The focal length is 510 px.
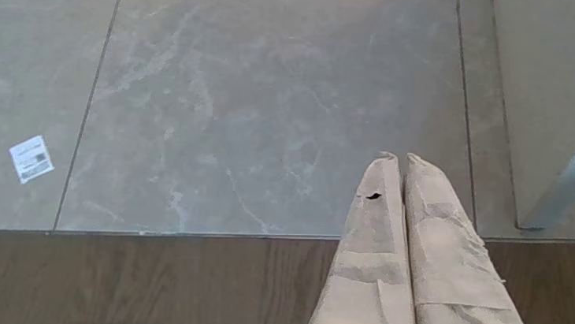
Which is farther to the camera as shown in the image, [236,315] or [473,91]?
[473,91]

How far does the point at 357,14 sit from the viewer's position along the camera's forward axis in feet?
3.014

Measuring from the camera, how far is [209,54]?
2.995 feet

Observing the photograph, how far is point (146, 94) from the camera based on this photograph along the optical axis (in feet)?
2.909

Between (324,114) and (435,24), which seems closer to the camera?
(324,114)

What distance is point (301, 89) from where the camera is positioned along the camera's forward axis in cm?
85.6

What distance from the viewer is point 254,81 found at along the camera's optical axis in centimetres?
87.4

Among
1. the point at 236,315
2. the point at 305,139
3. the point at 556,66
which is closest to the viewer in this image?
the point at 556,66

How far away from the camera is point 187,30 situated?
944 mm

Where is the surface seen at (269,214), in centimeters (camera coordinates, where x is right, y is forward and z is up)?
(-2.5, 75.6, -7.8)

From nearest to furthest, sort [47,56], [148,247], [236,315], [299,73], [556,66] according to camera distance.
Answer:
[556,66] < [236,315] < [148,247] < [299,73] < [47,56]

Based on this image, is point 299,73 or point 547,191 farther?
point 299,73

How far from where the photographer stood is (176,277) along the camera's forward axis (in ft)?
2.396

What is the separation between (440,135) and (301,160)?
0.221 m

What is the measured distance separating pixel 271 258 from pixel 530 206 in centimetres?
36.3

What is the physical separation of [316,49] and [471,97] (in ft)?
0.900

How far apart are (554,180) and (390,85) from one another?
343 millimetres

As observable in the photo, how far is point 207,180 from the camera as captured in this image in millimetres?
796

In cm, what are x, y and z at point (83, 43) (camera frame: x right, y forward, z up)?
(-35.1, 95.4, 20.3)

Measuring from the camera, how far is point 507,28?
789mm

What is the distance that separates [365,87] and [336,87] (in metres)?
0.047

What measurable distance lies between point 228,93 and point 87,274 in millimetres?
349

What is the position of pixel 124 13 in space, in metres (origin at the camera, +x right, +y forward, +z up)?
(-0.289, 0.980, 0.264)
